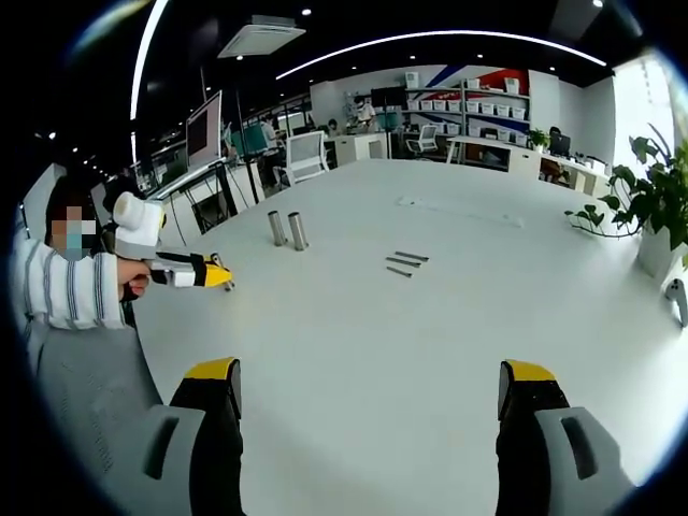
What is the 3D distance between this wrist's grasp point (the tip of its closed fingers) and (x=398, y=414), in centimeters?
7.1

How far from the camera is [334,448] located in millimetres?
132

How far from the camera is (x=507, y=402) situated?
0.174 ft

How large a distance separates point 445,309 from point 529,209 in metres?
0.442

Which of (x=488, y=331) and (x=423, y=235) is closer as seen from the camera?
(x=488, y=331)

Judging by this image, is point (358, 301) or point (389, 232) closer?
point (358, 301)

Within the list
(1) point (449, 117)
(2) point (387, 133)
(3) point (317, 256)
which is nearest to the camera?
(3) point (317, 256)

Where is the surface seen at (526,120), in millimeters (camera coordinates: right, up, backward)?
(3215, 2741, -2847)

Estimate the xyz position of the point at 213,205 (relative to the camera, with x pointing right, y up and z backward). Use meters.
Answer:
(-1.597, 0.628, -2.078)

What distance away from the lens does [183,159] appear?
3.557m

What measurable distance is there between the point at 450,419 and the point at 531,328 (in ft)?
0.461

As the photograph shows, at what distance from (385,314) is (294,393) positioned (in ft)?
0.423

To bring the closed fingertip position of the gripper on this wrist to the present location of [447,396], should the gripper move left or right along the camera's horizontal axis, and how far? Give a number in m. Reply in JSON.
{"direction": "right", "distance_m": 0.071}

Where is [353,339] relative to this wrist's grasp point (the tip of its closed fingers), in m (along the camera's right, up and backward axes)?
(-0.010, -0.016, -0.098)

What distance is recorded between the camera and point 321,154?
2.321m

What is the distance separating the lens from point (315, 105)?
518.6 cm

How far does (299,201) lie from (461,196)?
0.445 meters

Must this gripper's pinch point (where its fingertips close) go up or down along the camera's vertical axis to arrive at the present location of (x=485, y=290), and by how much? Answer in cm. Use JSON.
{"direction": "up", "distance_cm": 2.7}

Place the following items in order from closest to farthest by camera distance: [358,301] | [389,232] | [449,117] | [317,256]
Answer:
[358,301], [317,256], [389,232], [449,117]

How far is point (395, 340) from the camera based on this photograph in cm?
21.7

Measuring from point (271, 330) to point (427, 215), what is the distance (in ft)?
1.199

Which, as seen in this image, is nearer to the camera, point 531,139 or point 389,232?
point 389,232

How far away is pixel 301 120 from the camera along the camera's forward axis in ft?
17.150

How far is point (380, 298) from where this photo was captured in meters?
0.270

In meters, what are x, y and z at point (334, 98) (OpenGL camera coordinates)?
(-0.644, 4.359, -4.873)

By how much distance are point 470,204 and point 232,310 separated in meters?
0.529

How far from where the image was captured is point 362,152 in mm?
3308
